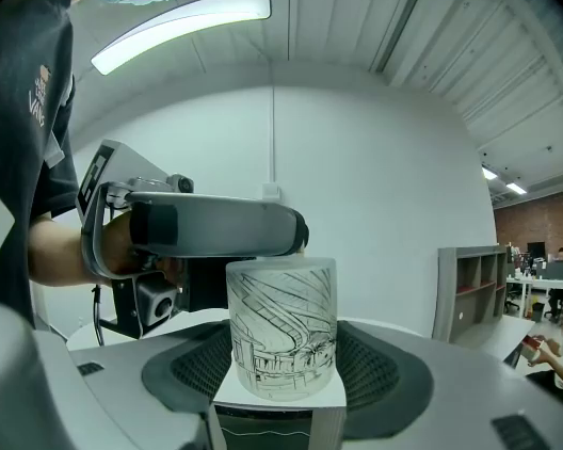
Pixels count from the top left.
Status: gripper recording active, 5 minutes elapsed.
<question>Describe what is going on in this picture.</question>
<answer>A wide-angle view shows a gripper in front of a pale, translucent cup-like object with dark line drawings on it. On the left, a person in a dark shirt has an arm reaching toward a grey mechanical device. Behind them are a tall white wall, a grey shelf unit and an office area in the distance.</answer>
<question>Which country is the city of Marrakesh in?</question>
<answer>Marrakesh is in Morocco.</answer>
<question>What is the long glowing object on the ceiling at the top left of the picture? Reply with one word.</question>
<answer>Light</answer>
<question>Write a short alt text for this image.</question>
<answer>A frosted cup with line drawings sits at a gripper's jaws in a bright white-walled workspace.</answer>
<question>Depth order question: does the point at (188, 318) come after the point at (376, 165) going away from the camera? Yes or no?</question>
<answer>No.</answer>
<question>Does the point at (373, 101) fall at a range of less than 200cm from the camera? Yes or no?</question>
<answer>Yes.</answer>
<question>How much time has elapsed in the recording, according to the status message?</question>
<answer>5 minutes</answer>
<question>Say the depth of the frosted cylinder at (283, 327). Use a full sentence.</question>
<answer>The frosted cylinder at (283, 327) sits 7.6cm from the camera.</answer>
